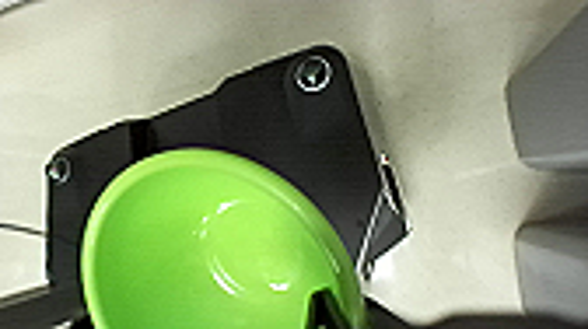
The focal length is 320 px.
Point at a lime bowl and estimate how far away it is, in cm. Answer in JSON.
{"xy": [218, 246], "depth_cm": 16.7}
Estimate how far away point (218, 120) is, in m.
0.565
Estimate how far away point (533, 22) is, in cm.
64.6
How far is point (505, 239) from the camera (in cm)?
64.5
